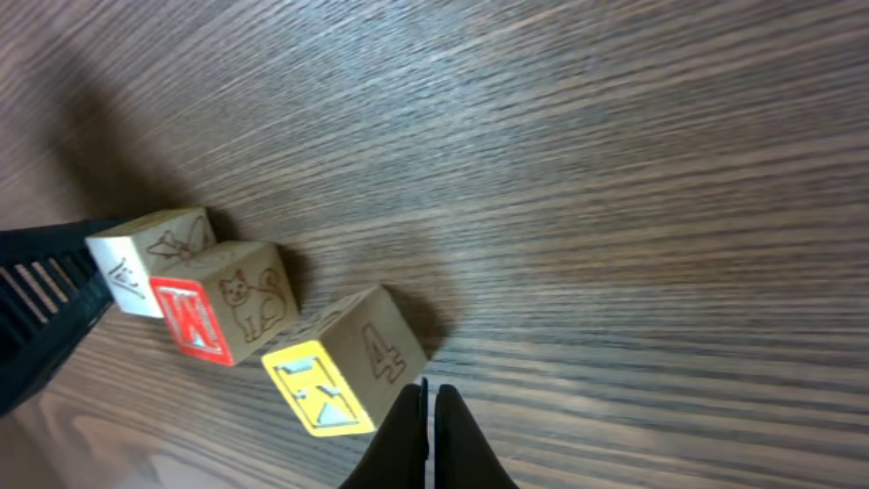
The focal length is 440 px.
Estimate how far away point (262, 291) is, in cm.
14.4
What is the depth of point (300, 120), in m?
0.12
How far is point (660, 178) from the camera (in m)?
0.09
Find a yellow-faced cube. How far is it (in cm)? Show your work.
Position in the image: (342, 367)
Opposite edges: (292, 407), (409, 329)
Size in pixels = √((409 - 292)² + (407 - 329)²) = 141 px
Actual size ≈ 3.9 cm
Depth = focal length × actual size / size in pixels = 440 × 3.9 / 141 = 12.2 cm
